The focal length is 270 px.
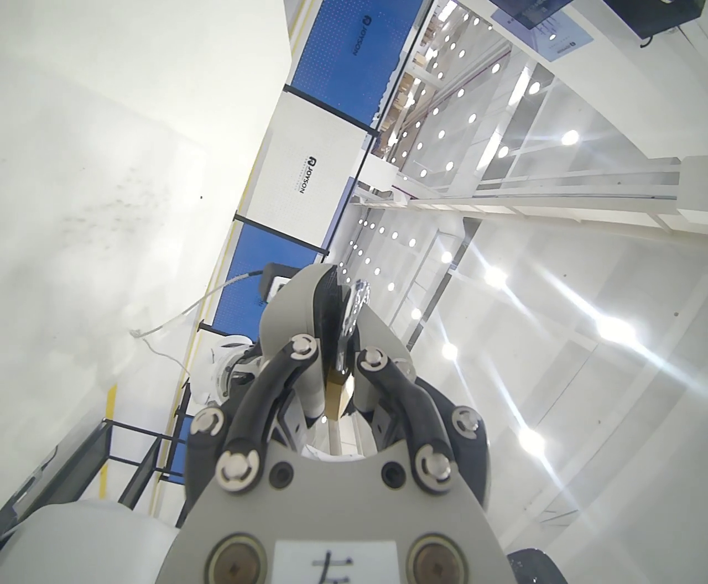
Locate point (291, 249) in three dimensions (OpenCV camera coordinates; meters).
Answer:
(-0.599, -0.472, 2.964)

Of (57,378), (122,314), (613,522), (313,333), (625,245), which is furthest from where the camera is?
(625,245)

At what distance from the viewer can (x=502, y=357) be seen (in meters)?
3.885

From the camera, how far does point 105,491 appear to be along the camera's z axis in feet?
6.822

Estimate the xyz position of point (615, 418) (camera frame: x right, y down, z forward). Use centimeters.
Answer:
(282.4, 132.6, 252.3)

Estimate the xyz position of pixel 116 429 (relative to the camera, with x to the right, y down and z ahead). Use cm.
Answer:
(-177.7, 107.4, 194.3)

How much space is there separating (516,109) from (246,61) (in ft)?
18.786

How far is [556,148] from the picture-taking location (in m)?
3.613

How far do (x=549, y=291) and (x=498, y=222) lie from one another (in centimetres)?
150.4

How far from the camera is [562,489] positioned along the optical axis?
2.788 m

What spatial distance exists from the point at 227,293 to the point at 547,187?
4.617 m

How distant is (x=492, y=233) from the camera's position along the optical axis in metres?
4.498

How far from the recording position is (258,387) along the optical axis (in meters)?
0.078

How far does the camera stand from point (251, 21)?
29.5 centimetres

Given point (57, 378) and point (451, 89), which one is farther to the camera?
point (451, 89)

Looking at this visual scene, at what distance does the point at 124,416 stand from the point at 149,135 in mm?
2776

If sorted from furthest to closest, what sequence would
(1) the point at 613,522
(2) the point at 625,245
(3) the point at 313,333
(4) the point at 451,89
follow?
(4) the point at 451,89 > (2) the point at 625,245 > (1) the point at 613,522 > (3) the point at 313,333

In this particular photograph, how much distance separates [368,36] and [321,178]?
131.8 centimetres

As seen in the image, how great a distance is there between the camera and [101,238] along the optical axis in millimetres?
214

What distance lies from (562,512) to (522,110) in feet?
18.852

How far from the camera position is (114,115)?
17.4 centimetres

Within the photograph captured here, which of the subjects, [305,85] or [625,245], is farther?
[625,245]

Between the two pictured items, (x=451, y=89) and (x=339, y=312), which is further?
(x=451, y=89)
